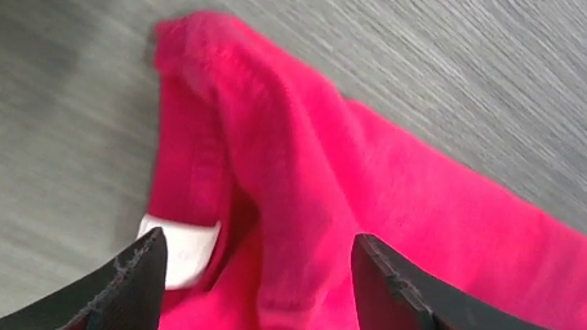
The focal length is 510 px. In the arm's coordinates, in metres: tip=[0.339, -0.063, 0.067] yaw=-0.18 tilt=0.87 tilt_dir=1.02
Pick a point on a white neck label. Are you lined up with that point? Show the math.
White neck label: at (191, 242)
Going straight down, the gripper lands at: (221, 225)
Offset right in the picture ≈ -0.012 m
Offset up in the picture ≈ -0.005 m
Picture right, in the arm's axes = (cos(yaw), sin(yaw)) = (cos(-0.18), sin(-0.18)) = (0.984, -0.179)
Picture up, in the arm's axes = (-sin(yaw), cos(yaw)) = (0.179, 0.984)
Move = offset right × picture right + offset up × picture up = -0.012 × (0.984, -0.179) + (-0.005) × (0.179, 0.984) = (-0.013, -0.003) m
New position = tip + move = (0.339, -0.063) + (-0.013, -0.003) = (0.326, -0.066) m
Length of the move = √((-0.013)² + (-0.003)²) = 0.013 m
Lined up (within 0.02 m)? 0.013 < 0.02, so yes
